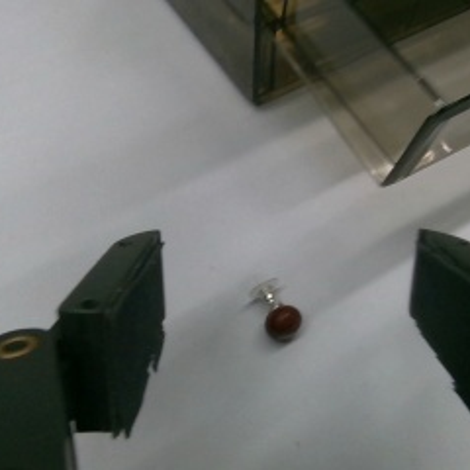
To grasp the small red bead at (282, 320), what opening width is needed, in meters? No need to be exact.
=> 0.01 m.
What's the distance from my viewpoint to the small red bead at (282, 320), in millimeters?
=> 127 mm.
